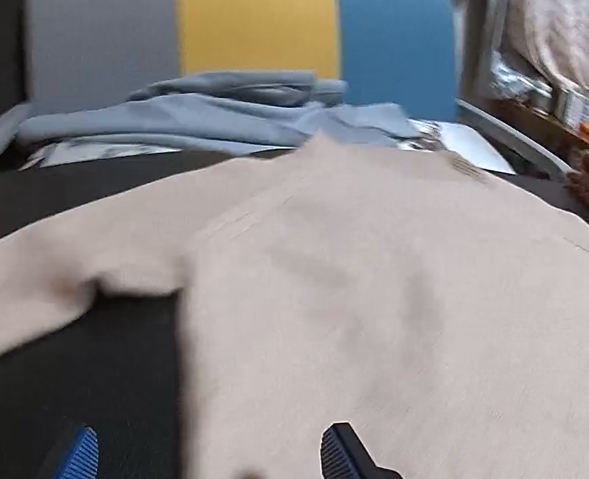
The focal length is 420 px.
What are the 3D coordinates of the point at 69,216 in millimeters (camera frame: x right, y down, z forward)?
(-185, -25, 311)

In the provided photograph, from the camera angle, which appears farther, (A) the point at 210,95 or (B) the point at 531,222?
(A) the point at 210,95

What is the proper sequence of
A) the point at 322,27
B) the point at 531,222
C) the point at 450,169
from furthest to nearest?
the point at 322,27 → the point at 450,169 → the point at 531,222

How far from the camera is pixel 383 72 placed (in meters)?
1.026

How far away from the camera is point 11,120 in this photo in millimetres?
746

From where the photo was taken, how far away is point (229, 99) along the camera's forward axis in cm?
85.8

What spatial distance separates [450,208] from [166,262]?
0.284 metres

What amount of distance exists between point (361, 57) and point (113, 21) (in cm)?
60.7

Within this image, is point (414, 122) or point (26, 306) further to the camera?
point (414, 122)

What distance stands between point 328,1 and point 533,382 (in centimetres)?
99.1

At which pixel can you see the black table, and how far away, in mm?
[109,372], 199 mm

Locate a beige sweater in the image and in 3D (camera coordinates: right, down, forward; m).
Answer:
(420, 331), at (0.079, 0.053, 0.245)

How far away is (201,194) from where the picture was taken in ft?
1.164

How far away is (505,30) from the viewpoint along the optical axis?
47.39 inches

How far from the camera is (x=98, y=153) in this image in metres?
0.692

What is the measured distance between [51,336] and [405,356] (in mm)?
211

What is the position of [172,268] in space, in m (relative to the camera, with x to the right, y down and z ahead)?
(-0.079, 0.018, 0.262)

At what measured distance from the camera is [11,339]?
0.199 m

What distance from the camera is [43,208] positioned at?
350 millimetres
